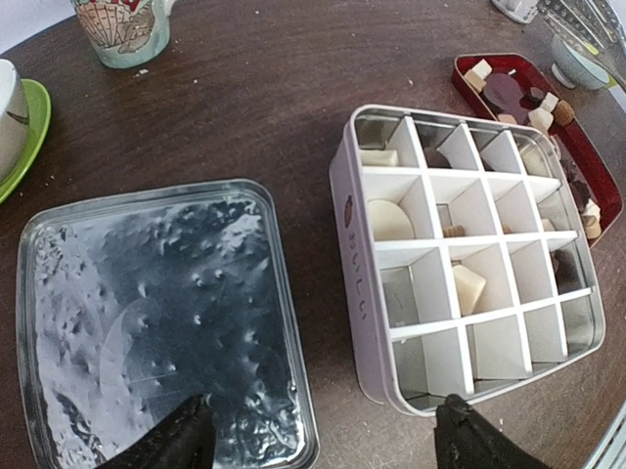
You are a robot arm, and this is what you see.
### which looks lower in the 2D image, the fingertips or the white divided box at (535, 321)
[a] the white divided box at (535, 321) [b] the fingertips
b

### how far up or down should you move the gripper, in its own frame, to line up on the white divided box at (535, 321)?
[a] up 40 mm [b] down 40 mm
b

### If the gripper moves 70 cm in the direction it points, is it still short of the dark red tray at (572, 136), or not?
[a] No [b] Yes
a

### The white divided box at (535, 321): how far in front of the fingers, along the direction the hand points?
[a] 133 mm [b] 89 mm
b

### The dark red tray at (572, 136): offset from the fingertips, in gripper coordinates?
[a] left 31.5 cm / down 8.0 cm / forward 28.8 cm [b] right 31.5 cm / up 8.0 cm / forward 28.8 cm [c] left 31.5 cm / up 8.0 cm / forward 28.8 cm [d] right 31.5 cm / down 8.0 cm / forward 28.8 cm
b

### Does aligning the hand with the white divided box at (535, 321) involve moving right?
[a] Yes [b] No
a

